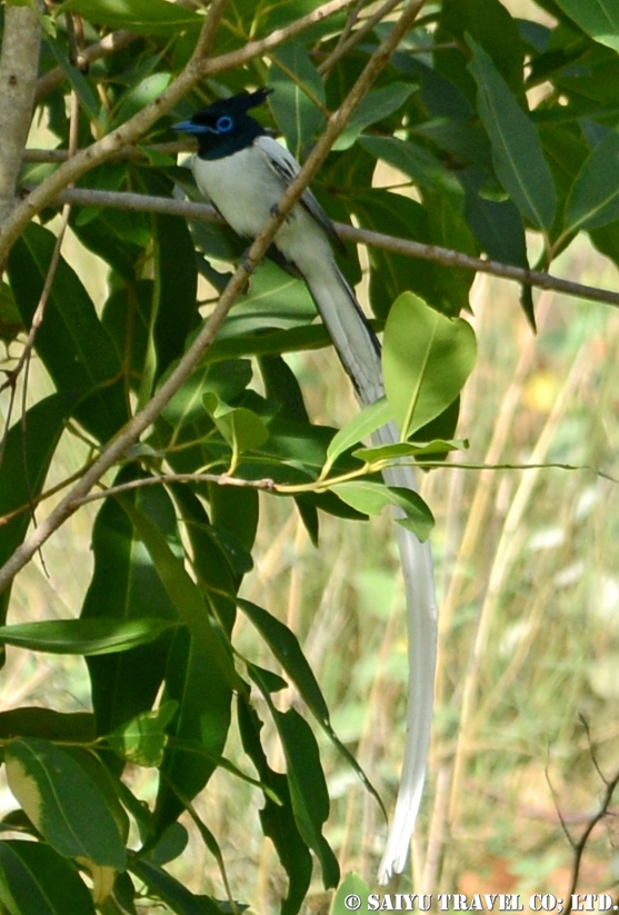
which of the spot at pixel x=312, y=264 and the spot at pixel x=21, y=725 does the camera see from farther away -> The spot at pixel x=312, y=264 lies farther out.
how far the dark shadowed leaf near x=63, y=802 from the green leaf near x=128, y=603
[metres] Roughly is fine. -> That's roughly 0.16 m.
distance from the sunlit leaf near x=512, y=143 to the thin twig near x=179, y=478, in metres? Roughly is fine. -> It's about 0.27 m.
